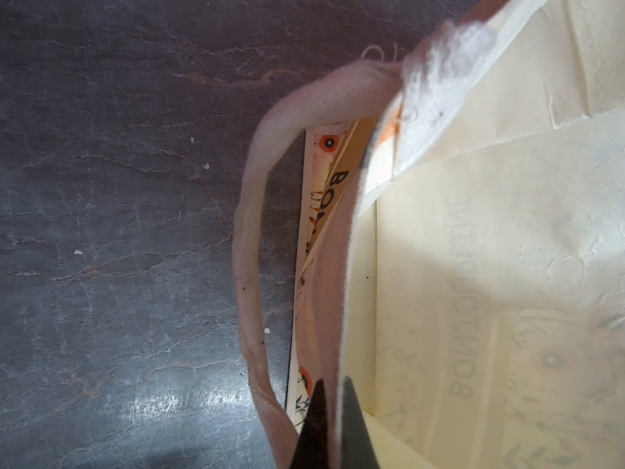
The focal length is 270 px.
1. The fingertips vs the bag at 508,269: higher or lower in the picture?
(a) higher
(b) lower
b
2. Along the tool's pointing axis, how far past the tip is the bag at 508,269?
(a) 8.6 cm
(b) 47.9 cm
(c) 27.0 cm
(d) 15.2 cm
d
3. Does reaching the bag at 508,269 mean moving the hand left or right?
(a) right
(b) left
a
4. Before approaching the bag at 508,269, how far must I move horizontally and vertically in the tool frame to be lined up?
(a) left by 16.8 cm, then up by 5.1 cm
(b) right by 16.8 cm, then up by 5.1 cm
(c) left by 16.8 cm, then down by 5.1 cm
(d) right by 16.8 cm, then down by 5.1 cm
d
